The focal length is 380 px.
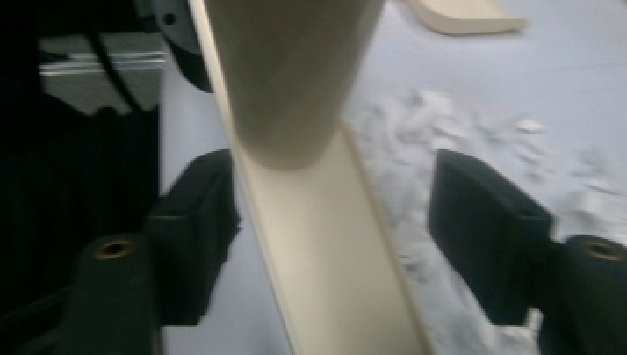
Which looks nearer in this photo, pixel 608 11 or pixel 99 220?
pixel 99 220

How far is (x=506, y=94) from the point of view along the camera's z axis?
12.37 inches

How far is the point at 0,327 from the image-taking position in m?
0.20

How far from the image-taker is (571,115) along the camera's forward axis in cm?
30.6

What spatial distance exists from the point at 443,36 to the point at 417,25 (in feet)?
0.09

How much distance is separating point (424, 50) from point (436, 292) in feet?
0.72

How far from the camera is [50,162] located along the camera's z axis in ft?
0.93

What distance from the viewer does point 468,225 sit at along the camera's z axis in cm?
9.1

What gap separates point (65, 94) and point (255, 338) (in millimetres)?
1283

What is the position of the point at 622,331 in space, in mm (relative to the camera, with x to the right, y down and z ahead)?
(43, 21, 55)

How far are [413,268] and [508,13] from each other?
0.31 m

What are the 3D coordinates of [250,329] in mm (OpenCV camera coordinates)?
(-31, 75, 190)

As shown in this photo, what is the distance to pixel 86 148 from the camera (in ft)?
1.01

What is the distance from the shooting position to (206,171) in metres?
0.09

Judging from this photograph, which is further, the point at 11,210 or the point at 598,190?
the point at 598,190

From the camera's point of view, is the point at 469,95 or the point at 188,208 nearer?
the point at 188,208

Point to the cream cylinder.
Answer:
(290, 46)

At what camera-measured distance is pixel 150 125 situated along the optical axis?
33.4 centimetres
